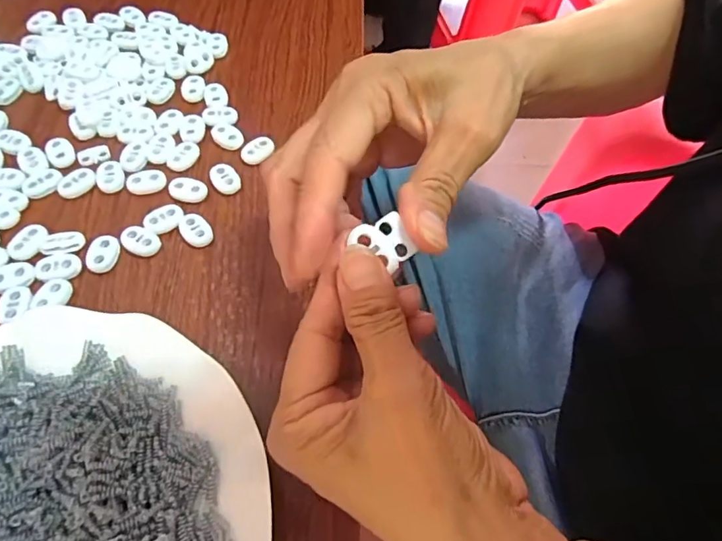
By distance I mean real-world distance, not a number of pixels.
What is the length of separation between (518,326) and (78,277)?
314 millimetres

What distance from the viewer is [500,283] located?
1.399 feet

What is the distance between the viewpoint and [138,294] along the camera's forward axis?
0.886 ft

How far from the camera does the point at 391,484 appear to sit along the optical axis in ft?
0.528

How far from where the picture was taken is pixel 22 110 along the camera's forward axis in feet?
1.081

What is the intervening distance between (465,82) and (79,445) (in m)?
0.220

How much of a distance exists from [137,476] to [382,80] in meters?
0.190

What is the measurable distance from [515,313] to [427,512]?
0.282 meters

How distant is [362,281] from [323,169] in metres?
0.044

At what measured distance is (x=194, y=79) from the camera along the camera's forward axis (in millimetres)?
347

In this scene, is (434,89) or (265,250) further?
(265,250)

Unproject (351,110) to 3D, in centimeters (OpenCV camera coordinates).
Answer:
(-0.4, -6.2, 19.5)

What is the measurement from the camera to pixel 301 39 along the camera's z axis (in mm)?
387

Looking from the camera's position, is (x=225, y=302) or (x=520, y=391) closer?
(x=225, y=302)

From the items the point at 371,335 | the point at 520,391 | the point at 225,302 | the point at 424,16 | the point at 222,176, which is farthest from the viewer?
the point at 424,16

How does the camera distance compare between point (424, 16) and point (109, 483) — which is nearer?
point (109, 483)

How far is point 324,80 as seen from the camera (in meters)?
0.363

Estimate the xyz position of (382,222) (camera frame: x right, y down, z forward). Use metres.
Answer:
(0.008, -0.019, 0.198)

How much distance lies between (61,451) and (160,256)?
112 millimetres

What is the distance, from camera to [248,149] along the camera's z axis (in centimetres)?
31.8

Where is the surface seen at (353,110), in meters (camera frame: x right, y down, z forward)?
(-0.003, -0.062, 0.195)

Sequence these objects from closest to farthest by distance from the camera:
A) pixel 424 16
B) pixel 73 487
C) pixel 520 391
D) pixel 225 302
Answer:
pixel 73 487, pixel 225 302, pixel 520 391, pixel 424 16

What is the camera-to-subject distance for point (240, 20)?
39.3 centimetres
